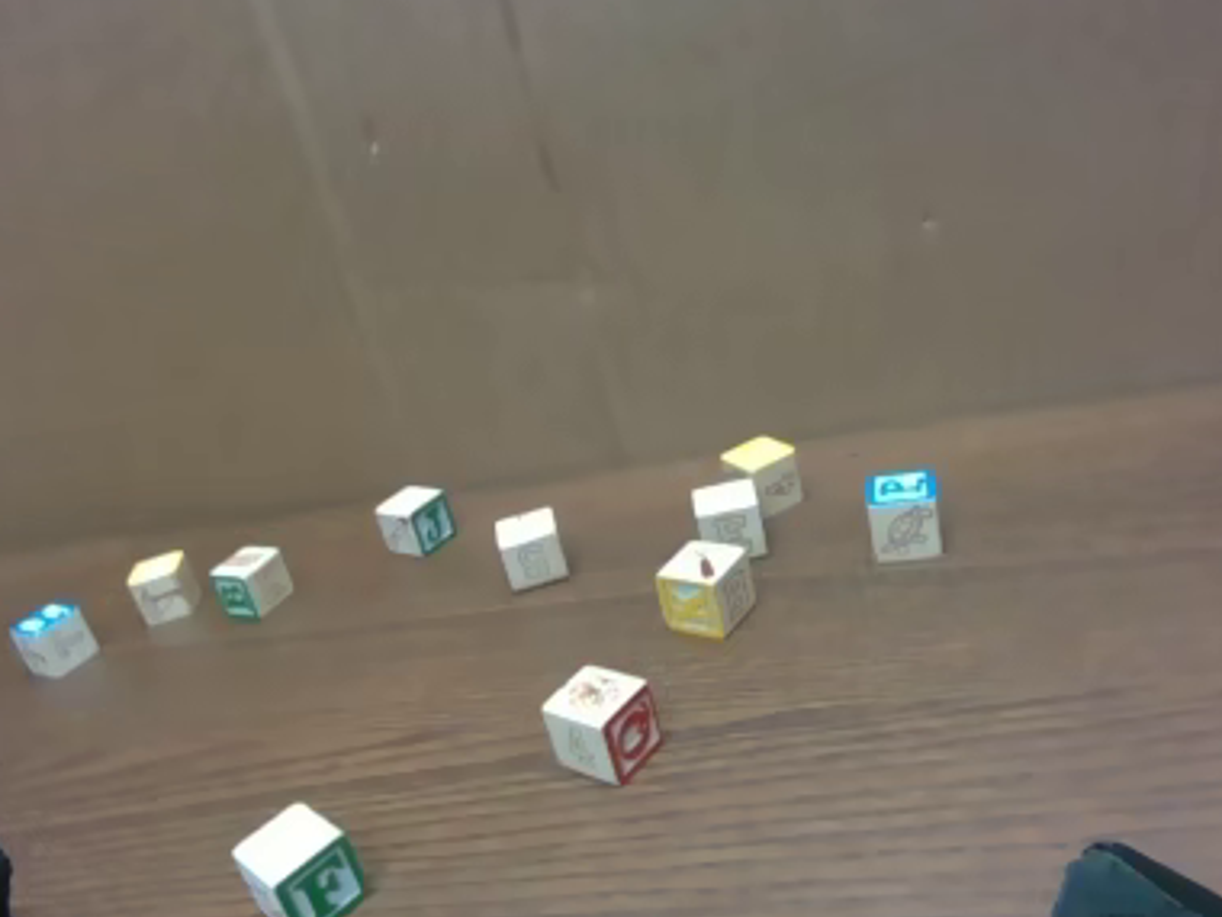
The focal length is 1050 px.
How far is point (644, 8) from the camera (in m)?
0.522
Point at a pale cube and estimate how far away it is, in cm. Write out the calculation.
Pixel: (300, 867)
Endpoints: (263, 827), (342, 916)
Size in the image = √((342 - 263)² + (916 - 827)²) = 119 px
Actual size ≈ 4.1 cm
Depth = focal length · actual size / size in the image = 1050 · 4.1 / 119 = 36.2 cm
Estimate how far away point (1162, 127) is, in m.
0.495
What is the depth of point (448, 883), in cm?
36.5
